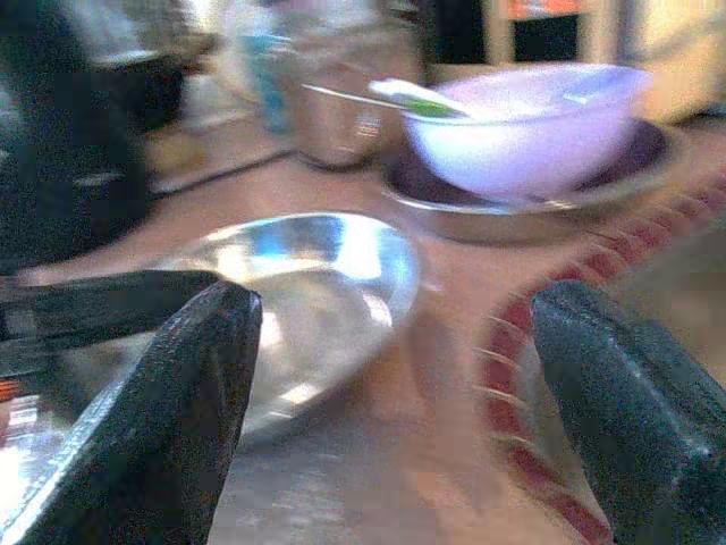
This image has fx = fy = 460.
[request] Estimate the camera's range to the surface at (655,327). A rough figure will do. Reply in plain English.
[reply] I'd say 0.07 m.
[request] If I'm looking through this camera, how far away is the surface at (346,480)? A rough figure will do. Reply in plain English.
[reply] The camera is 0.15 m from the surface at (346,480).
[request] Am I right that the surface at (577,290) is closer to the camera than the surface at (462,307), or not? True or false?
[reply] true
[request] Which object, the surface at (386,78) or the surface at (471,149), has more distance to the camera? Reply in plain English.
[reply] The surface at (386,78) is deeper.
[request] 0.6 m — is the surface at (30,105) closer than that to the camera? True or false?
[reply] true
